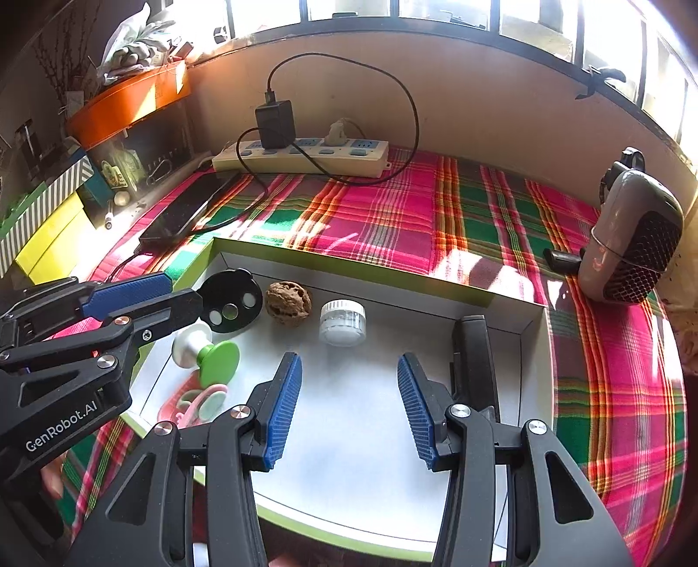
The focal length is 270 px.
Vertical direction in the photo, the power strip to the walnut: down.
Camera depth of the power strip relative to the walnut: farther.
